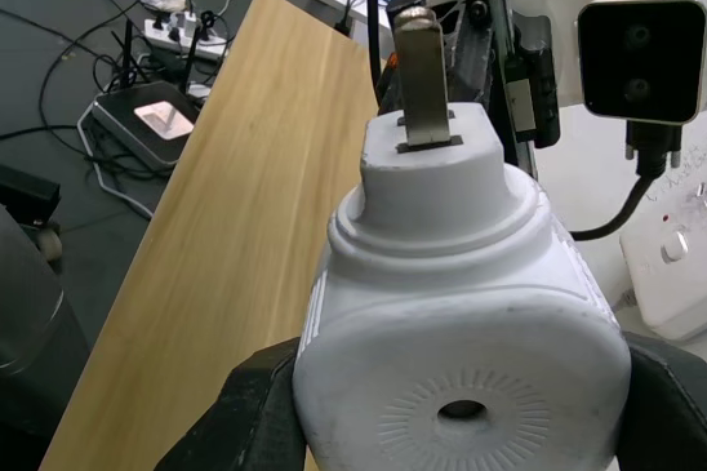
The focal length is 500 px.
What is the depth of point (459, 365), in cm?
7.9
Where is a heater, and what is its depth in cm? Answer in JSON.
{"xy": [465, 372], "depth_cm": 8.1}
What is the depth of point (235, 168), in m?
0.413
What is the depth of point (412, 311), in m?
0.073
